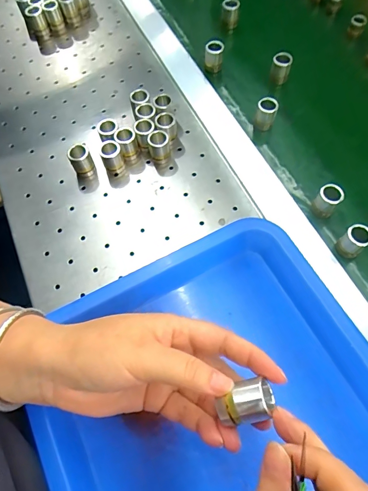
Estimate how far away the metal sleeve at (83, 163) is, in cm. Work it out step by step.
Edges: (74, 145), (90, 178)
True size ≈ 4.1 cm
Apparent size = √((90 - 74)² + (178 - 145)²) = 37 px
Focal length ≈ 350 px
Depth = focal length · true size / apparent size = 350 · 4.1 / 37 = 38.8 cm
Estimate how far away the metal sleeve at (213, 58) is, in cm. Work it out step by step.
Edges: (216, 39), (211, 73)
True size ≈ 4.4 cm
Apparent size = √((216 - 211)² + (73 - 39)²) = 34 px
Depth = focal length · true size / apparent size = 350 · 4.4 / 34 = 45.3 cm
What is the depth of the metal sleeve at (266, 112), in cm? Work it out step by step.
Edges: (271, 97), (260, 130)
True size ≈ 4.2 cm
Apparent size = √((271 - 260)² + (130 - 97)²) = 35 px
Depth = focal length · true size / apparent size = 350 · 4.2 / 35 = 42.0 cm
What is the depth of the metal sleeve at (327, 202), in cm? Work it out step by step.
Edges: (339, 186), (315, 214)
True size ≈ 3.7 cm
Apparent size = √((339 - 315)² + (214 - 186)²) = 37 px
Depth = focal length · true size / apparent size = 350 · 3.7 / 37 = 35.0 cm
